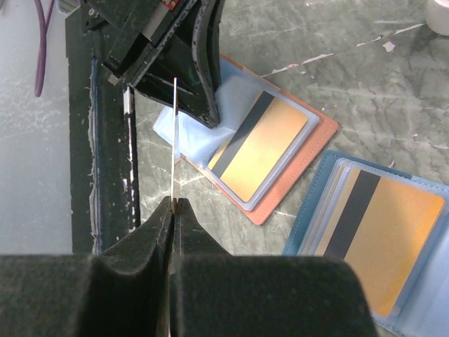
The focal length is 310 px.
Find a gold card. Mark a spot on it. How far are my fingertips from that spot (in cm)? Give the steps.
Where the fingertips would meet: pixel (175, 205), depth: about 14.9 cm
Gold card: pixel (246, 157), depth: about 26.6 cm
Forward = object depth - fingertip depth = 26.6 - 14.9 = 11.7 cm
Right of the fingertips: about 5.8 cm
Down from the fingertips: about -2.7 cm
Distance = sqrt(forward^2 + right^2 + down^2) = sqrt(11.7^2 + 5.8^2 + (-2.7)^2) = 13.3 cm
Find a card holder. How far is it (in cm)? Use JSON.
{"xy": [436, 305], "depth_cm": 18.3}
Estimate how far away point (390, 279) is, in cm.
19.6
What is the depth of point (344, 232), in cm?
21.1
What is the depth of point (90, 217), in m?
0.386
